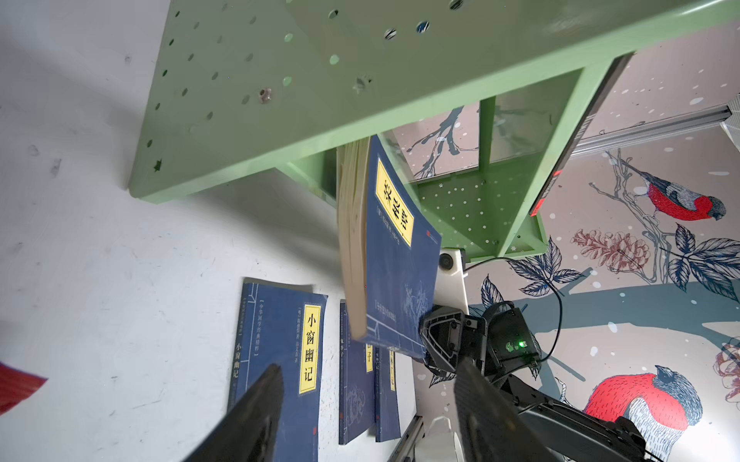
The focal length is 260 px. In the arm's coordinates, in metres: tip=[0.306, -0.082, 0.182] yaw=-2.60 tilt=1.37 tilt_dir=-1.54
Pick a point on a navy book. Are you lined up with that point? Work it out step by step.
Navy book: pixel (399, 260)
Spot straight below the gripper: (89, 387)
Gap right in the picture ≈ 0.084 m
Gap up in the picture ≈ 0.079 m
Picture right, in the arm's axes = (cos(yaw), sin(yaw)) = (cos(-2.60), sin(-2.60)) = (-0.857, -0.516)
Picture up, in the arm's axes = (-sin(yaw), cos(yaw)) = (0.516, -0.857)
Move = gap right × picture right + gap up × picture up = 0.084 × (-0.857, -0.516) + 0.079 × (0.516, -0.857) = (-0.031, -0.111) m
New position = tip + move = (0.306, -0.082) + (-0.031, -0.111) = (0.275, -0.193) m
Length of the move = √((-0.031)² + (-0.111)²) = 0.115 m
Lined up (within 0.02 m)? 0.115 ≥ 0.02, so no
